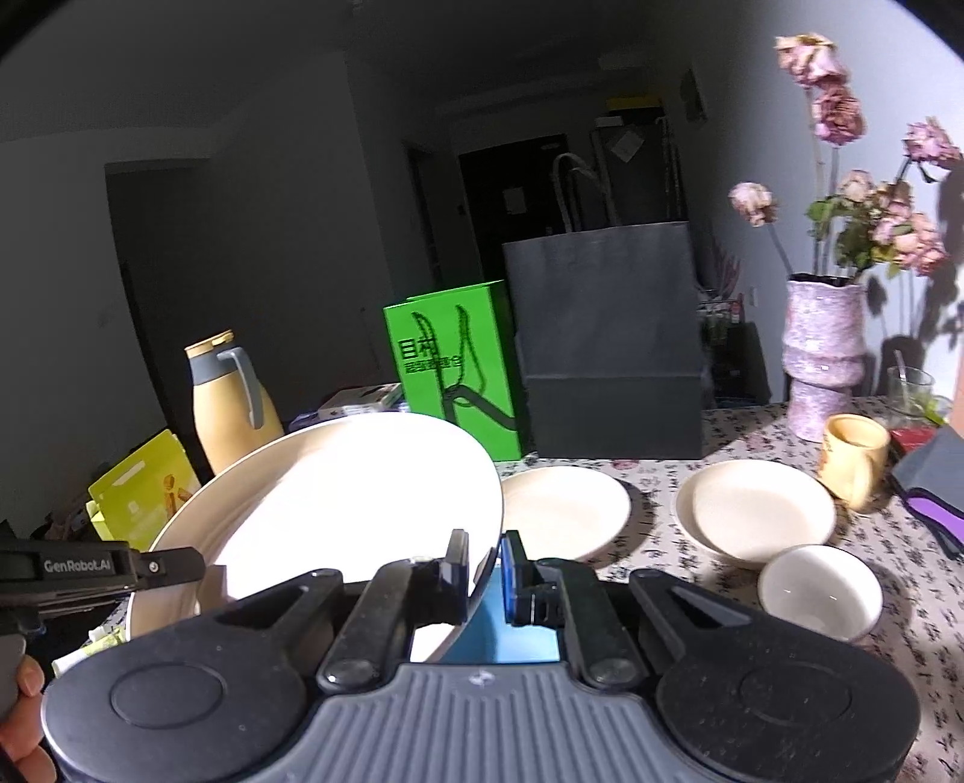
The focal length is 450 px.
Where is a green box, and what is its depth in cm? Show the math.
Position in the image: (453, 349)
Opposite edges: (403, 389), (517, 367)
Span in pixels = sqrt((517 - 403)^2 + (389 - 367)^2) = 116 px
True span: about 18.8 cm
Distance = focal length * true span / span in pixels = 450 * 18.8 / 116 = 72.9 cm
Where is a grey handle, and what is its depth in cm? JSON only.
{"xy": [235, 355], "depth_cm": 57.6}
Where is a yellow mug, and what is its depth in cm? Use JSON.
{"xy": [848, 468], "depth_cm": 40.0}
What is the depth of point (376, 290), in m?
2.82
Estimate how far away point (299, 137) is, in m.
2.37
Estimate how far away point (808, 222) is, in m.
1.01
